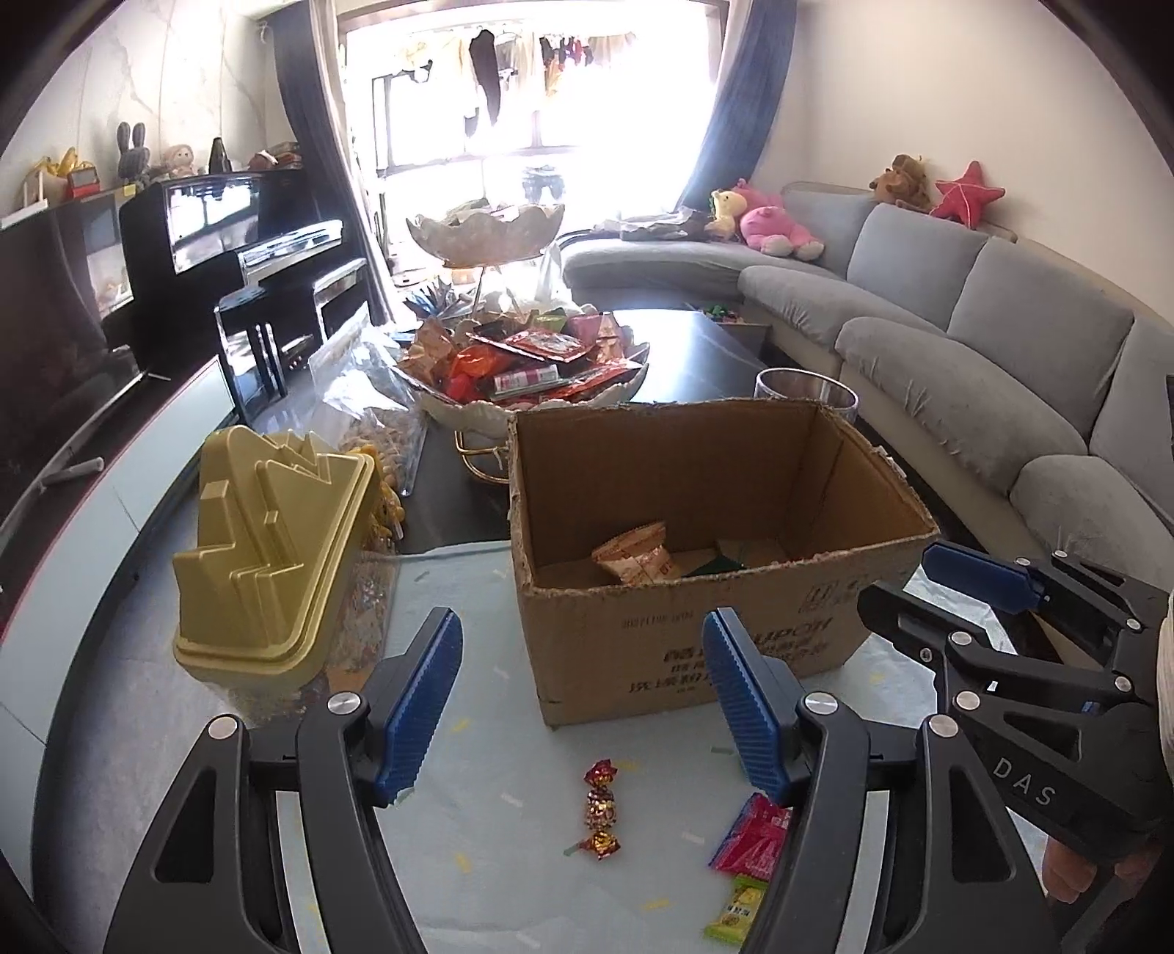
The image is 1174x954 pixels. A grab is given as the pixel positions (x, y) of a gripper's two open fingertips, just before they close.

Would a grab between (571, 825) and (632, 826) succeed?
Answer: Yes

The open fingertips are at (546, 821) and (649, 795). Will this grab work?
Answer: Yes

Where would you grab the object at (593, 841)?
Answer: [[568, 813], [632, 809]]

